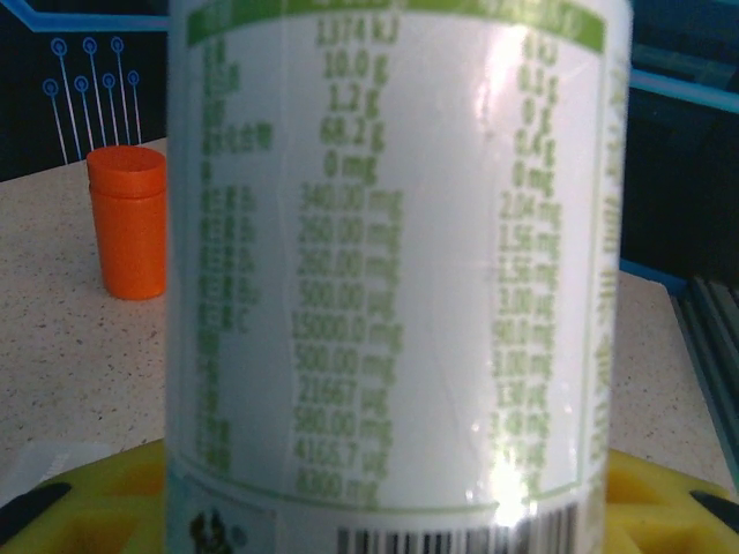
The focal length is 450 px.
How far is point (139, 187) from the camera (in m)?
0.307
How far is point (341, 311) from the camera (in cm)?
4.2
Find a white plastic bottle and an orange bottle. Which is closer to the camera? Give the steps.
White plastic bottle: pixel (396, 167), depth: about 4.2 cm
Orange bottle: pixel (127, 173), depth: about 29.9 cm
Depths: 4.2 < 29.9
Closer: white plastic bottle
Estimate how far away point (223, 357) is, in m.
0.045
